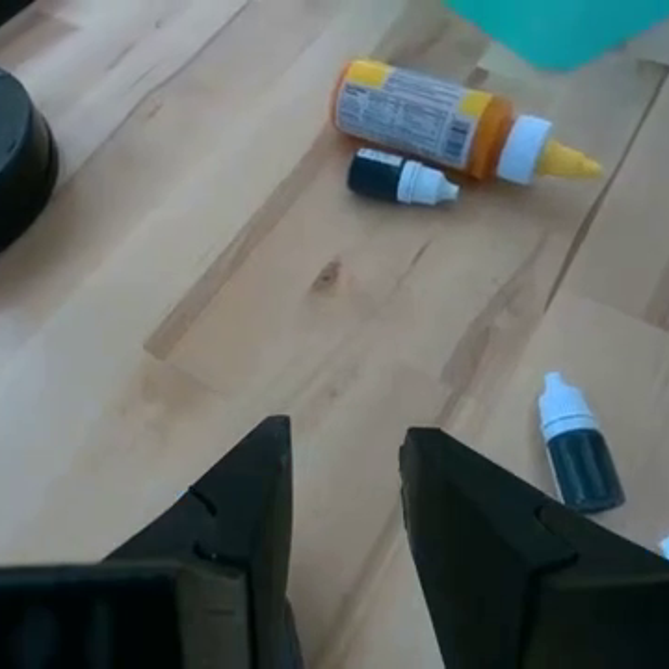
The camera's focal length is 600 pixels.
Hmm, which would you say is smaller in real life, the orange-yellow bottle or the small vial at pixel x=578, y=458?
the small vial

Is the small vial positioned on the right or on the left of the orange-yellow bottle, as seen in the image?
right

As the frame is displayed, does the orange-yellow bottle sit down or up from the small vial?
up

